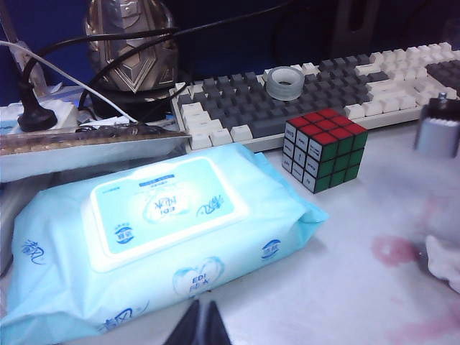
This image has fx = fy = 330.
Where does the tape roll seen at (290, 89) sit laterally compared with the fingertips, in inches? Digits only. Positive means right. 2.7
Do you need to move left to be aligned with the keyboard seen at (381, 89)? No.
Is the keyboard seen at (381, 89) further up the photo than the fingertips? Yes.
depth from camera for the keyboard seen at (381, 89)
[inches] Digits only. 15.8
